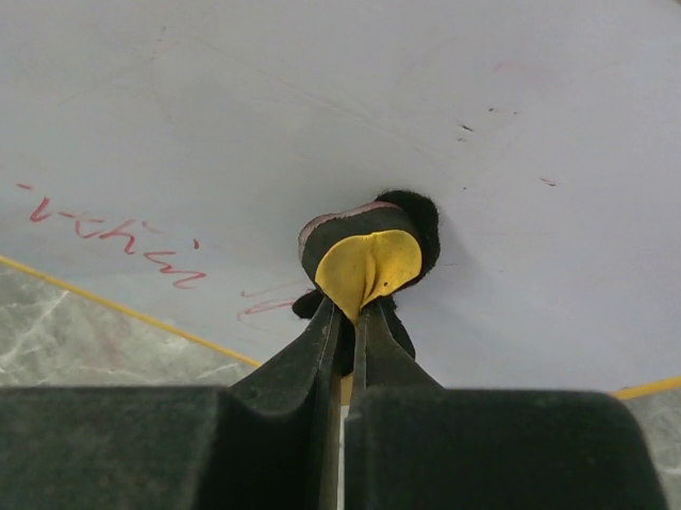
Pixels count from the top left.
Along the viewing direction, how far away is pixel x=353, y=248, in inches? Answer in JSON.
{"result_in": 4.8}
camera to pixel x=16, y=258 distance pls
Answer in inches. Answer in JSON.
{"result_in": 10.1}
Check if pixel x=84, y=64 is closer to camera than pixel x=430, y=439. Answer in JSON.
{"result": false}
